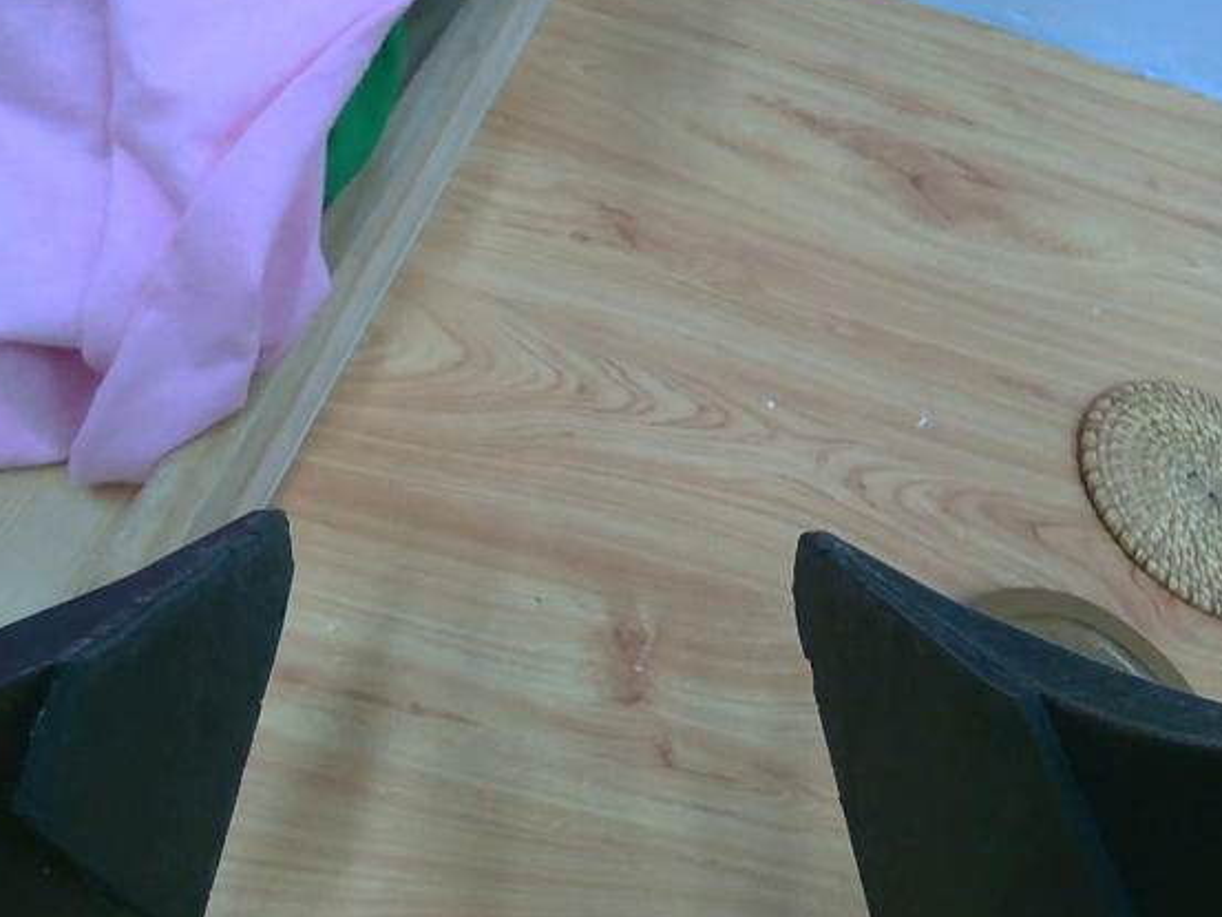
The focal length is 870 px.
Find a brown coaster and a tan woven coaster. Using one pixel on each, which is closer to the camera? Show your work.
Brown coaster: pixel (1057, 617), depth ~ 29.5 cm
Tan woven coaster: pixel (1156, 438), depth ~ 35.3 cm
Depths: 29.5 < 35.3
Closer: brown coaster
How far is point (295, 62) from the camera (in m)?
0.20
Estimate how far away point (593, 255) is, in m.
0.35
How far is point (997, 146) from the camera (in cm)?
43.9
